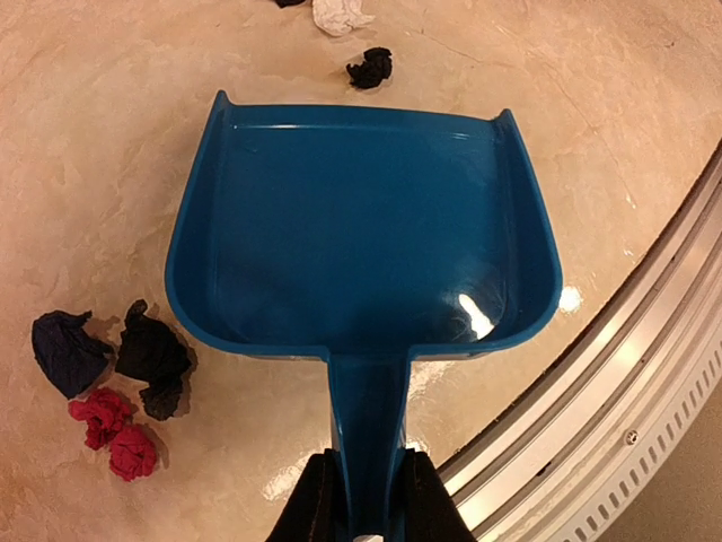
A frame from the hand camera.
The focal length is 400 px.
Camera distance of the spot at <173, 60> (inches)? Estimated at 7.5 in.
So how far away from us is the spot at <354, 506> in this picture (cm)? Its depth is about 8.0 cm.
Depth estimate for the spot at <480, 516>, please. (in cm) 19.0 cm or so.
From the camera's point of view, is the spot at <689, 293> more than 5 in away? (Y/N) Y
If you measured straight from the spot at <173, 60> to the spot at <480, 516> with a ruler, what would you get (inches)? That's roughly 12.4 in.
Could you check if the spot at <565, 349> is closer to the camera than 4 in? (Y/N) N
